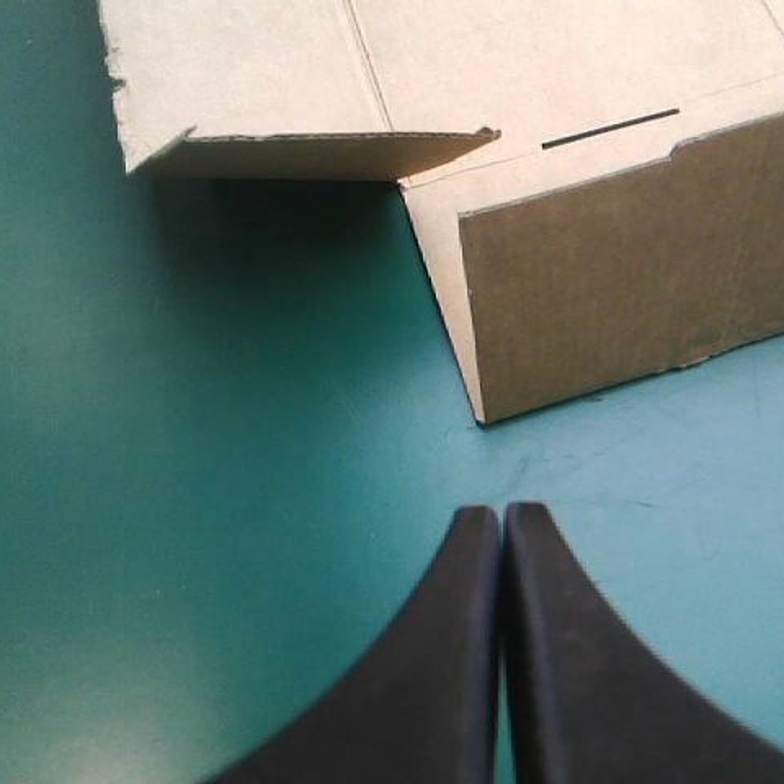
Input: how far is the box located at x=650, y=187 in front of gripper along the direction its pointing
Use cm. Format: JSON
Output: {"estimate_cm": 10.6}
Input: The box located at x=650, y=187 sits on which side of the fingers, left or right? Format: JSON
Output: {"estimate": "right"}
